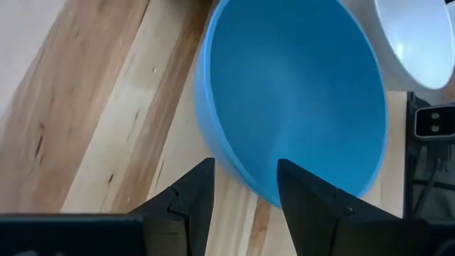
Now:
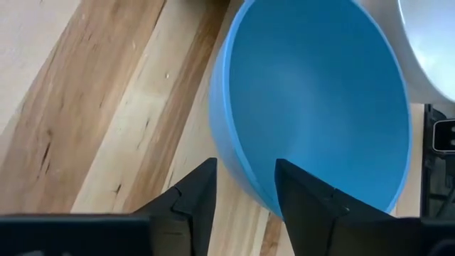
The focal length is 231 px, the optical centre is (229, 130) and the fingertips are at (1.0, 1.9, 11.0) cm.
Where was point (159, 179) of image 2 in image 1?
[150, 170]
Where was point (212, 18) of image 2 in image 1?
[197, 14]
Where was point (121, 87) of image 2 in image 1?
[110, 81]
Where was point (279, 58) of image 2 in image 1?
[262, 51]
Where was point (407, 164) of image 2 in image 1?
[383, 151]
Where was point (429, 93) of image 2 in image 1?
[405, 81]
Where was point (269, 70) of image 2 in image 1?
[253, 63]
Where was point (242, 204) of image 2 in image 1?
[232, 192]
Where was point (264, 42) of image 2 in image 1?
[246, 36]
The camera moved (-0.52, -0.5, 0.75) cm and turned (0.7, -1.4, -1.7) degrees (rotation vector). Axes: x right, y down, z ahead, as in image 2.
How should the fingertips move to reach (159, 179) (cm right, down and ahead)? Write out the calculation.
In image 1: (150, 170)
Lens distortion: small
Corrected for the turn = (150, 170) rotated by (-0.7, 1.4, 1.7) degrees = (155, 170)
Shift in y = 170 - 179 = -9 px, too small to triangulate
Depth by eye ~ 14.8 cm
Right of the camera = (x - centre x) * depth / focal length = (159 - 229) * 14.8 / 231 = -4.5 cm
Down from the camera = (y - centre y) * depth / focal length = (179 - 130) * 14.8 / 231 = 3.1 cm
From the fingertips = (right, down, depth) - fingertips = (-4.5, 3.1, 14.8) - (1.0, 1.9, 11.0) = (-5.5, 1.2, 3.8) cm
Between the fingers? no
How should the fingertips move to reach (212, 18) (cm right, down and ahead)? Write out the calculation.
In image 1: (197, 14)
Lens distortion: small
Corrected for the turn = (197, 14) rotated by (-0.7, 1.4, 1.7) degrees = (206, 17)
Shift in x = 206 - 212 = -6 px, too small to triangulate
Depth by eye ~ 18.4 cm
Right of the camera = (x - centre x) * depth / focal length = (212 - 229) * 18.4 / 231 = -1.4 cm
Down from the camera = (y - centre y) * depth / focal length = (18 - 130) * 18.4 / 231 = -8.9 cm
From the fingertips = (right, down, depth) - fingertips = (-1.4, -8.9, 18.4) - (1.0, 1.9, 11.0) = (-2.4, -10.8, 7.4) cm
Between the fingers? no
